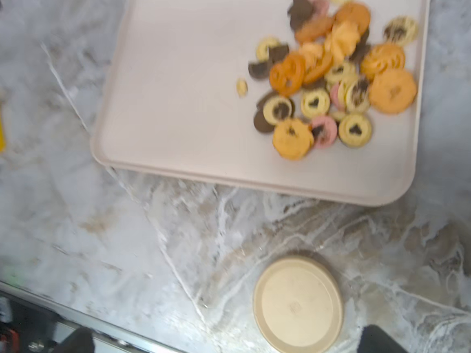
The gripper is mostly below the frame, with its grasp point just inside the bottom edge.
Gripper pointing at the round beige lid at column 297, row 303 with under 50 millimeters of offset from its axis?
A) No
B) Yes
A)
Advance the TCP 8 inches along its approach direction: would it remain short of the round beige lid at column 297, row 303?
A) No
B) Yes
A)
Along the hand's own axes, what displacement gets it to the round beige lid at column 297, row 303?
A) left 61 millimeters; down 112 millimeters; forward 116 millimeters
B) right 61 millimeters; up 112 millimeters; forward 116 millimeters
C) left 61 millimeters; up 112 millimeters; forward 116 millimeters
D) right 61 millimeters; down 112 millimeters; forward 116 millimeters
D)
